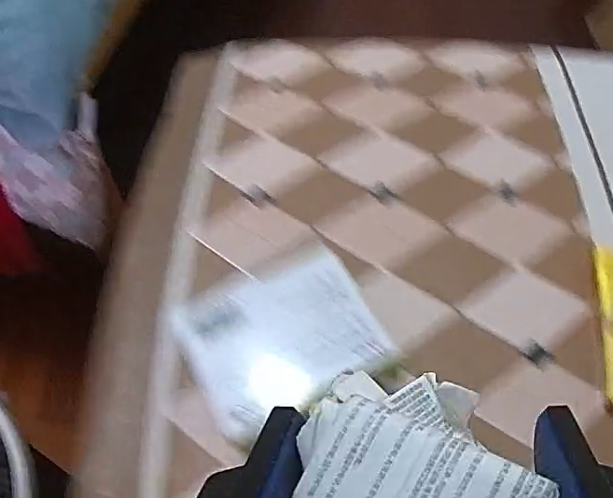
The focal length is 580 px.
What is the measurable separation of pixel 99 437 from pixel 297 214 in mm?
193

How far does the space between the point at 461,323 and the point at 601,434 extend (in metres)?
0.106

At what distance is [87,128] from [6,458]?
1.405ft

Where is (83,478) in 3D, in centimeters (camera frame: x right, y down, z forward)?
(-13.5, 12.9, 29.8)

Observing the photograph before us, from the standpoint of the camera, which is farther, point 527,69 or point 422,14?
point 422,14

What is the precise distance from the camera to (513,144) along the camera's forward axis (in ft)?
1.337

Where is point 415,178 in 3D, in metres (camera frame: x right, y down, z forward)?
(0.076, -0.050, 0.397)

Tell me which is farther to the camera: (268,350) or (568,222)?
(568,222)

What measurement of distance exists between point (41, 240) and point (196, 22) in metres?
0.783

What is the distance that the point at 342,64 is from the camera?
481mm

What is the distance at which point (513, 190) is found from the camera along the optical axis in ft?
1.251

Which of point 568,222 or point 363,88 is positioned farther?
point 363,88

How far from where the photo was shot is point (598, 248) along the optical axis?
0.346m

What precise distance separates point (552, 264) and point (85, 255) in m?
0.818

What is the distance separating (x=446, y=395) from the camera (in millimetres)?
126

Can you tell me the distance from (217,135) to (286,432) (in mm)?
365

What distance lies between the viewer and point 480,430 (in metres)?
0.289

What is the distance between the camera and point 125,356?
0.342 metres

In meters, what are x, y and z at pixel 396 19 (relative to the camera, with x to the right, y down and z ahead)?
(0.196, -0.549, 1.280)

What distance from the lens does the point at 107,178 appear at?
744 millimetres

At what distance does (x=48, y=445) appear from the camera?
0.767 metres

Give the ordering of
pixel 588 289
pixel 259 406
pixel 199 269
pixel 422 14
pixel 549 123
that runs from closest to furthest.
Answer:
1. pixel 259 406
2. pixel 588 289
3. pixel 199 269
4. pixel 549 123
5. pixel 422 14

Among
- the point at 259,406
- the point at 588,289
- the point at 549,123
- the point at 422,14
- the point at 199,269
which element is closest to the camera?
the point at 259,406
